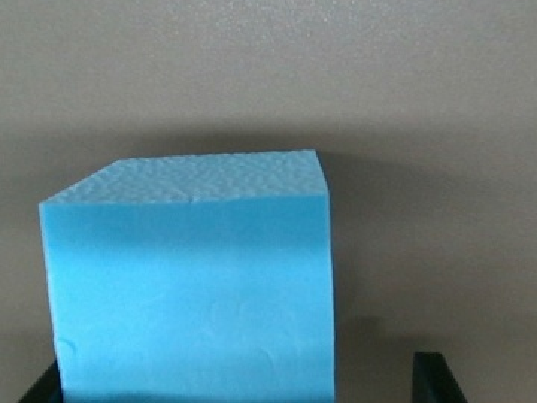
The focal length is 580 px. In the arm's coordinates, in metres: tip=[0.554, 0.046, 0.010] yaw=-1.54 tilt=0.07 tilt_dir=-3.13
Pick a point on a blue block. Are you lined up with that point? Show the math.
Blue block: pixel (194, 306)
Going straight down, the gripper lands at: (254, 366)
Error right in the image ≈ -0.009 m
Error up in the image ≈ 0.038 m
Image right, in the arm's axes = (cos(yaw), sin(yaw)) = (cos(-1.54), sin(-1.54)) = (0.031, -1.000)
Image up, in the arm's axes = (-sin(yaw), cos(yaw)) = (1.000, 0.031)
Move = error right * image right + error up * image up = -0.009 * (0.031, -1.000) + 0.038 * (1.000, 0.031) = (0.038, 0.010) m
New position = tip + move = (0.554, 0.046) + (0.038, 0.010) = (0.592, 0.056) m
Length of the move = sqrt(0.038^2 + 0.010^2) = 0.039 m
Lined up (within 0.02 m)? 0.039 >= 0.02, so no
